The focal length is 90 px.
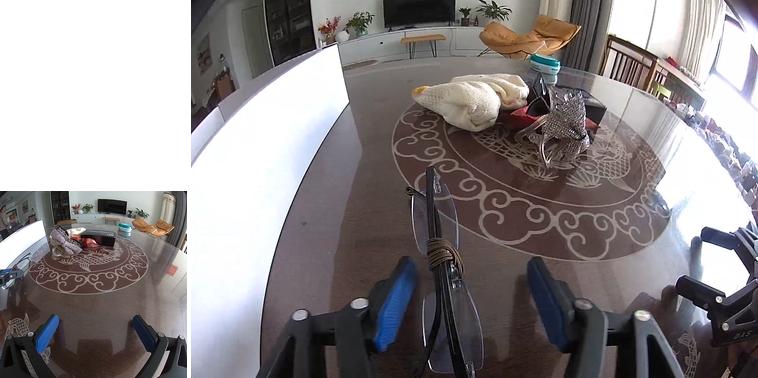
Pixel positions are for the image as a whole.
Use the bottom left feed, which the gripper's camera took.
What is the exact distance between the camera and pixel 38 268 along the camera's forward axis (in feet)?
0.628

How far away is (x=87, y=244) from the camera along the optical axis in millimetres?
221

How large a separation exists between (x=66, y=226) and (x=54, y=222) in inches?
132.09

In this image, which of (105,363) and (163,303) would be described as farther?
(163,303)

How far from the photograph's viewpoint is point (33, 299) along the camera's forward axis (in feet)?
0.441

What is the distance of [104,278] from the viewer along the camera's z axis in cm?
16.2

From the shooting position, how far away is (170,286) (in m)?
0.150

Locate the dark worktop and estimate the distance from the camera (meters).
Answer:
[108,303], 0.130 meters

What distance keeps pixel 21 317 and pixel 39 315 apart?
0.145ft

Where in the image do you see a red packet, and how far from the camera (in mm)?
(89, 242), 215 mm

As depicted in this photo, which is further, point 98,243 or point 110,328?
point 98,243

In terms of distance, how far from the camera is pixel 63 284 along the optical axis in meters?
0.155

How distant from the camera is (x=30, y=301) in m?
0.132

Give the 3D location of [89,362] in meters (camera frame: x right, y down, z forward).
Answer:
(-0.005, 0.094, 0.076)

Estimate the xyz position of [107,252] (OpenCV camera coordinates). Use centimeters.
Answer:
(3.5, -8.5, 22.4)

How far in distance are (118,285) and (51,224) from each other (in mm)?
4715

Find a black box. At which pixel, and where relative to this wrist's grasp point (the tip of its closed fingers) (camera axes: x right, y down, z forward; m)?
(99, 237), offset (0.013, -0.181, 0.103)

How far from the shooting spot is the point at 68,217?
7.942 feet

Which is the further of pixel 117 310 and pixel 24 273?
pixel 24 273

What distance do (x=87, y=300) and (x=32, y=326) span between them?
0.329ft
